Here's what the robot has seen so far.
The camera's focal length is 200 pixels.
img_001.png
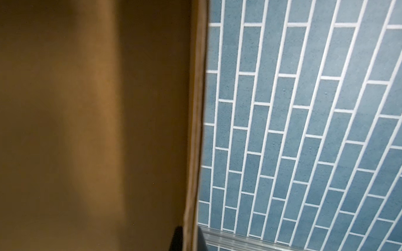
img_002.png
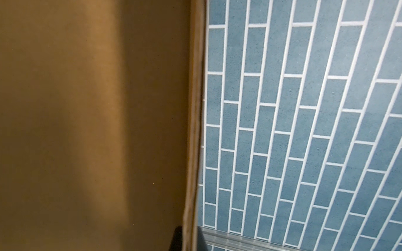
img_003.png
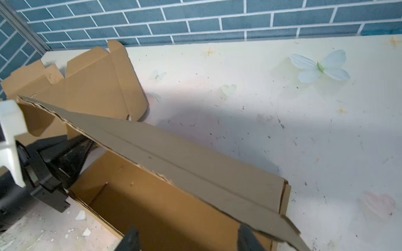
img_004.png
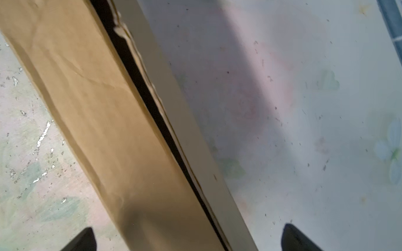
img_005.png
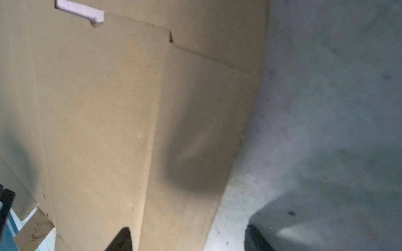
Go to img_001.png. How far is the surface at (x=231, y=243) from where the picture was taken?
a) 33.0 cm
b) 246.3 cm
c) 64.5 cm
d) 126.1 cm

c)

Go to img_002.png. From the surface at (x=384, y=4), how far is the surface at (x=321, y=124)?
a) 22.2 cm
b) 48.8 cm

a)

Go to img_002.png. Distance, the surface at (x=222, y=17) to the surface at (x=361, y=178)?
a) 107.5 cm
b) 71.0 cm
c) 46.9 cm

c)

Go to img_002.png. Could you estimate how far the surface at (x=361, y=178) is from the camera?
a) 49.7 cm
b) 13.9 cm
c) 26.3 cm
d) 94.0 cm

a)

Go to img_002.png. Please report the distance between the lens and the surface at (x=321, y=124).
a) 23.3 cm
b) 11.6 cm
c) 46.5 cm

c)

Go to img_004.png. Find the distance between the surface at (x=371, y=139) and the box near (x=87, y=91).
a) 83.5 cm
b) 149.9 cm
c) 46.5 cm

c)

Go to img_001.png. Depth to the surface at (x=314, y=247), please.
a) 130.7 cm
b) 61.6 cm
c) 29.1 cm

b)

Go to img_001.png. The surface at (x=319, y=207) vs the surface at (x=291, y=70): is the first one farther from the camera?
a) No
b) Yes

b)

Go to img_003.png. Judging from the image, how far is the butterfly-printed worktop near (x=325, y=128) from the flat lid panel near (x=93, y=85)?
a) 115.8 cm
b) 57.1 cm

b)

